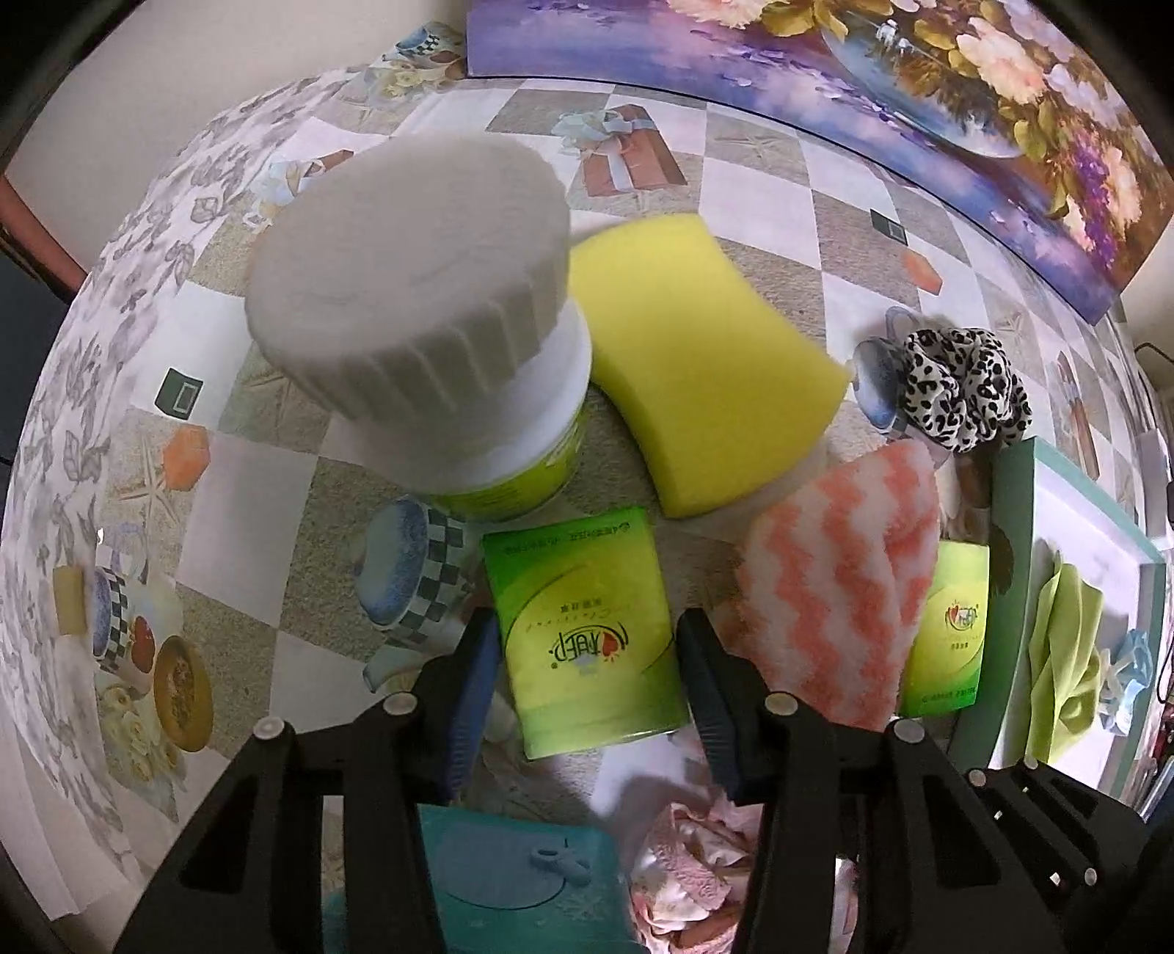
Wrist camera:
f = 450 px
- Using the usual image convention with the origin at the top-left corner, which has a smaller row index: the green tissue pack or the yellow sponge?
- the yellow sponge
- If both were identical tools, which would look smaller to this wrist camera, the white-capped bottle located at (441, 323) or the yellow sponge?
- the yellow sponge
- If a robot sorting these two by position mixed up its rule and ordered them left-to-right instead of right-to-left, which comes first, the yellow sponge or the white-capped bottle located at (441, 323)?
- the white-capped bottle
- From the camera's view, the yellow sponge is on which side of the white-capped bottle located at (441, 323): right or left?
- right
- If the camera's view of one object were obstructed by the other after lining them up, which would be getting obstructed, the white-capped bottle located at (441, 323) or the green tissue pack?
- the green tissue pack
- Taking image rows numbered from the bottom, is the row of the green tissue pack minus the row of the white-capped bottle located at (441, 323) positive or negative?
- negative
